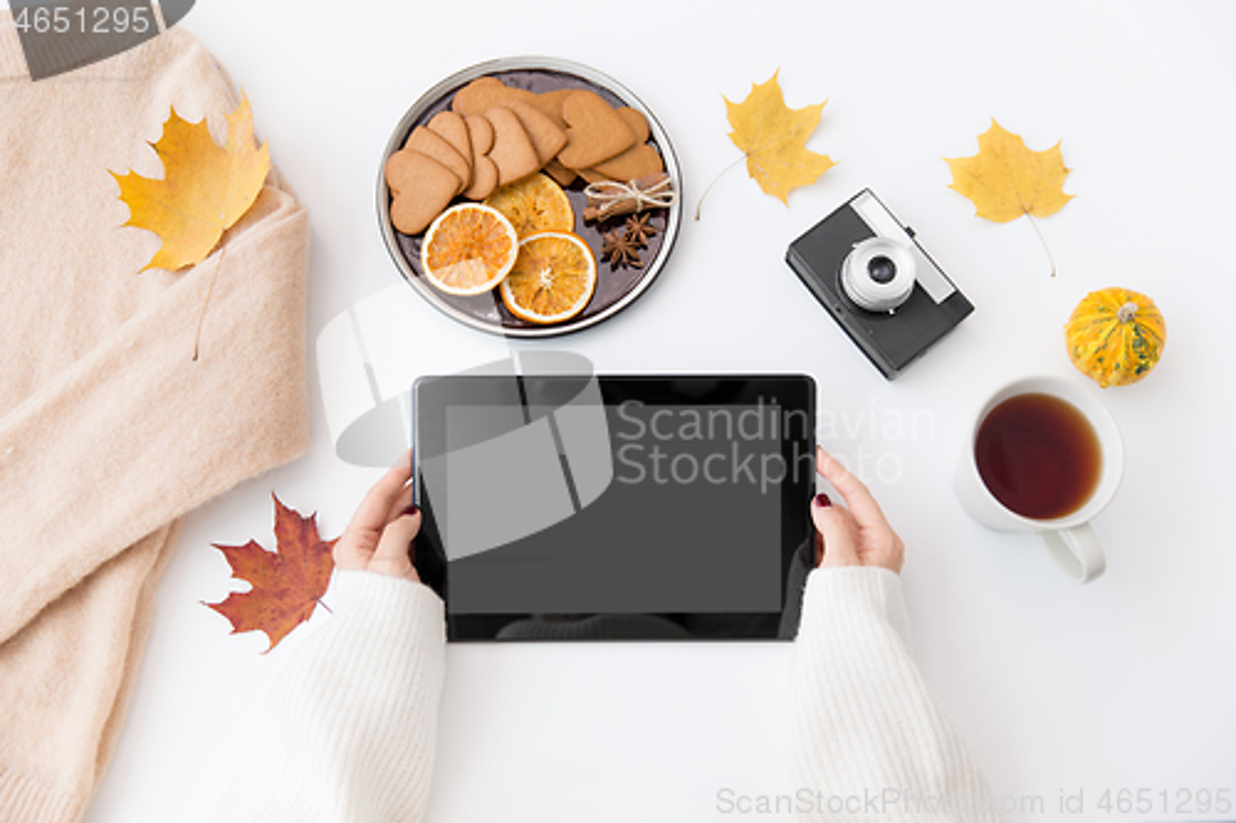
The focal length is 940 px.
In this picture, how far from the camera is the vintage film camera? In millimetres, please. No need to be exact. The distance from the camera to the vintage film camera is 593 mm.
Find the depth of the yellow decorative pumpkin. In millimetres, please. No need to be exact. The distance from the camera to the yellow decorative pumpkin is 591 mm.
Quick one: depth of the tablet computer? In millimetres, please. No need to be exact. The range from the camera to the tablet computer is 591 mm.
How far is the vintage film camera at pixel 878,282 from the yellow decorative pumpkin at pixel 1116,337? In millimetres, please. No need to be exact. Taking depth into account, the vintage film camera at pixel 878,282 and the yellow decorative pumpkin at pixel 1116,337 are 152 mm apart.
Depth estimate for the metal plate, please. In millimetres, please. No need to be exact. Seen from the camera, the metal plate lies at a depth of 619 mm.
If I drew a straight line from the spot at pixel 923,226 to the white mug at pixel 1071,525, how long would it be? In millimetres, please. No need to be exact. The 3D distance between the spot at pixel 923,226 and the white mug at pixel 1071,525 comes to 220 mm.
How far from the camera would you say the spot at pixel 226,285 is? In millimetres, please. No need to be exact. Relative to the camera, the spot at pixel 226,285 sits at a depth of 594 mm.
